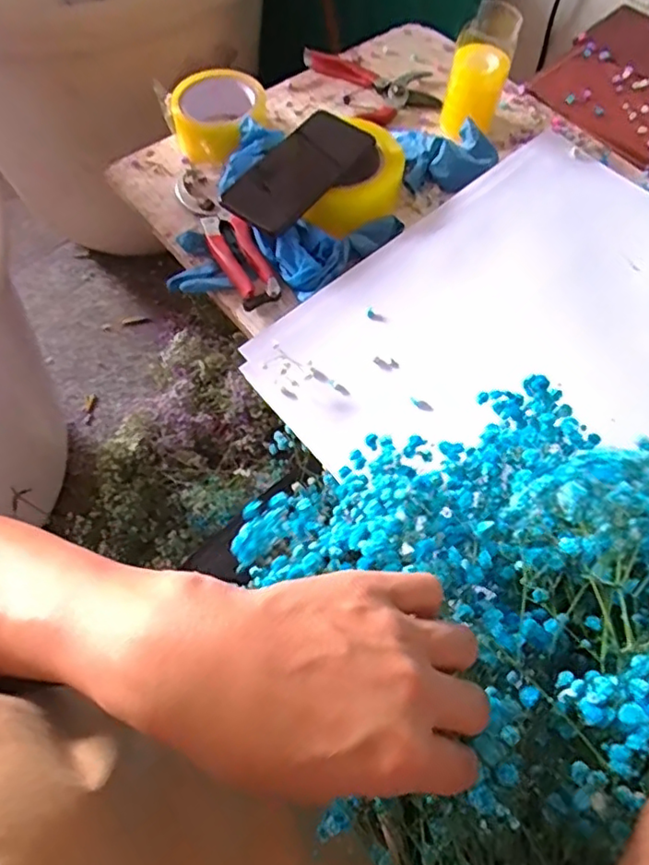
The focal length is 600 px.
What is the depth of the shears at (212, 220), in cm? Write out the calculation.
Edge pixels: (186, 168), (267, 303)
Real size parallel to the image plane ~ 15.8 cm
Apparent size = sqrt((267 - 186)**2 + (303 - 168)**2) = 157 px
Depth = focal length * real size / apparent size = 600 * 15.8 / 157 = 60.4 cm
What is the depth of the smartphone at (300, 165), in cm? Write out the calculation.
Edge pixels: (250, 223), (363, 129)
Real size parallel to the image plane ~ 14.2 cm
Apparent size = sqrt((363 - 250)**2 + (223 - 129)**2) = 147 px
Depth = focal length * real size / apparent size = 600 * 14.2 / 147 = 58.0 cm
